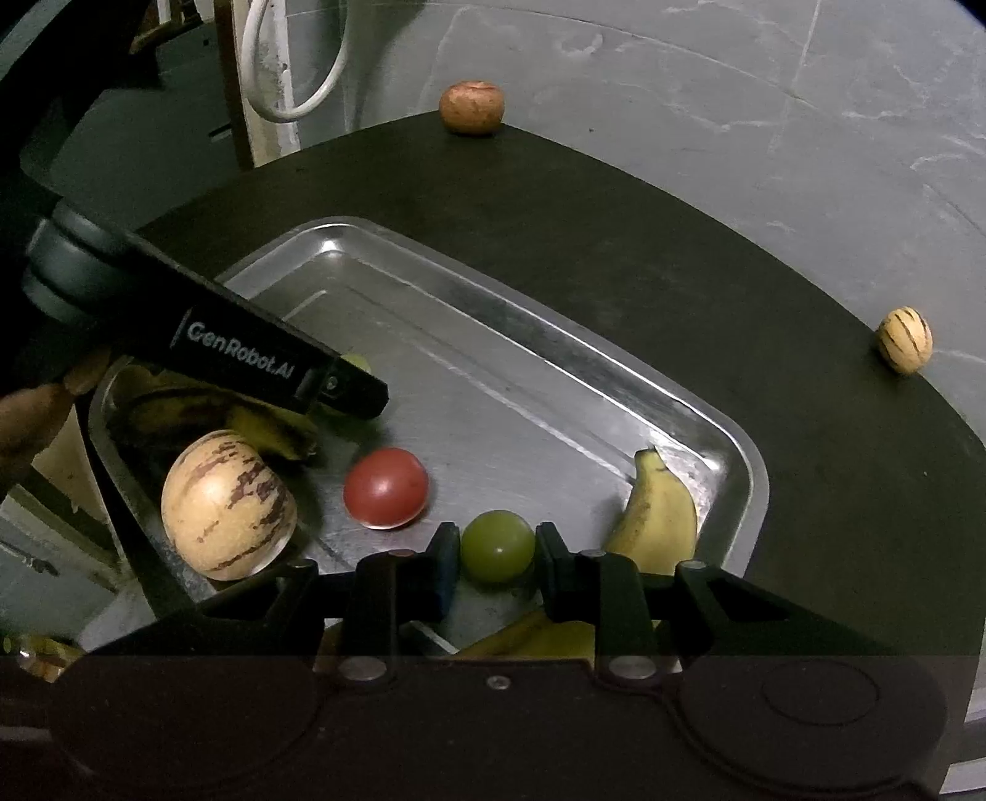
Input: Suppose someone pokes the yellow banana at (x=660, y=524) so it slides left in the picture; does it go toward the centre or away from the centre of the frame?
Output: toward the centre
Input: Is this statement true or false: the yellow banana at (x=660, y=524) is not to the left of the red round tomato-like fruit at (x=386, y=487)?
Output: true
Input: Placing a thin print of this photo face up on a lightbox and looking down, which side would the dark-spotted banana at (x=185, y=413) appear on: right or left?
Output: left
Input: Of the dark-spotted banana at (x=185, y=413) or the red round tomato-like fruit at (x=386, y=487), which one would someone be wrong to call the one on the left in this photo?
Output: the red round tomato-like fruit
